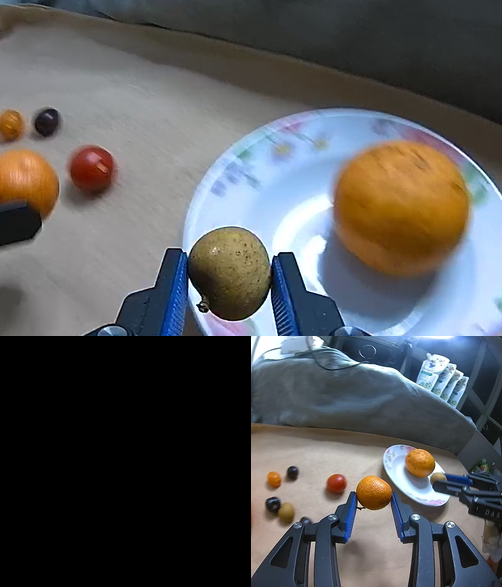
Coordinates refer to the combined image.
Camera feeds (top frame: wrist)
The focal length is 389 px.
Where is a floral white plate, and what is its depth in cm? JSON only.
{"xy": [241, 169], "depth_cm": 21.8}
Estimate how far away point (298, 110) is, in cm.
27.6
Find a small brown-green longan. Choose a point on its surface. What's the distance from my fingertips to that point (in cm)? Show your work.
Where the fingertips would meet: at (227, 271), depth ≈ 12.9 cm
Small brown-green longan: at (229, 281), depth ≈ 10.9 cm
Forward = object depth − fingertip depth = 10.9 − 12.9 = -2.0 cm
Right of the fingertips ≈ 0.0 cm
Down from the fingertips ≈ -0.2 cm
Distance = √(forward² + right² + down²) = √((-2.0)² + 0.0² + (-0.2)²) = 2.0 cm
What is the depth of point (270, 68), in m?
0.295
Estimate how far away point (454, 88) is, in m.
0.231
